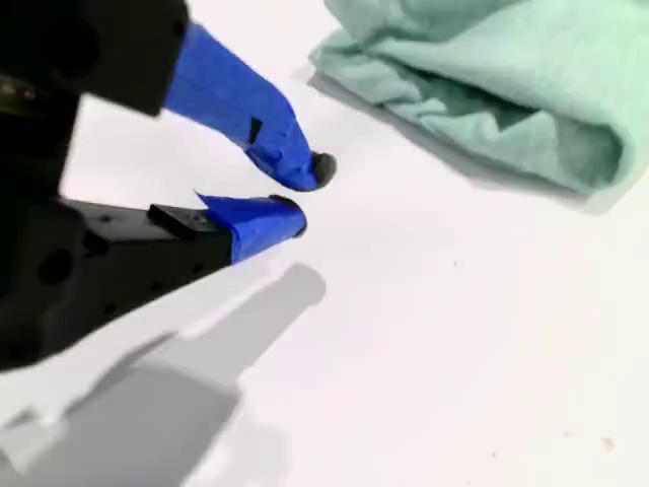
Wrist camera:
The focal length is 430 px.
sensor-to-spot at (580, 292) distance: 11.5 cm
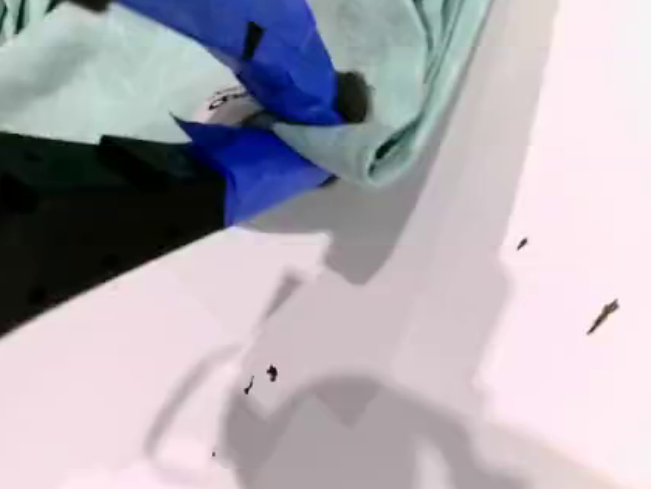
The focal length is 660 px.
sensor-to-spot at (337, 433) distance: 13.4 cm
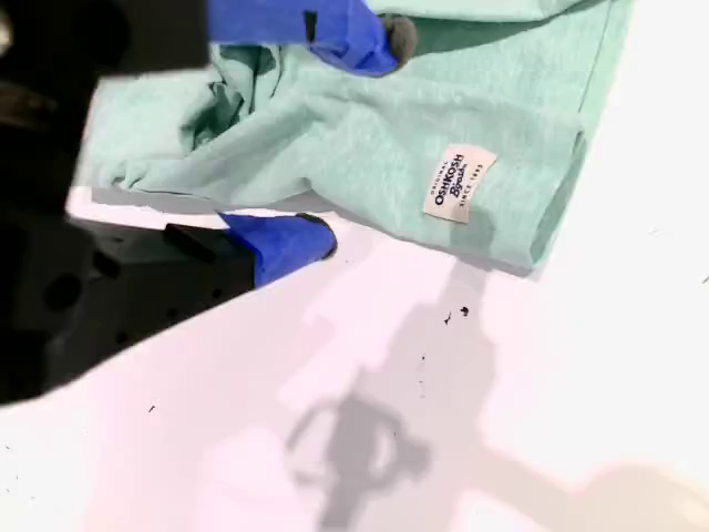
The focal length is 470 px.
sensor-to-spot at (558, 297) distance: 14.4 cm
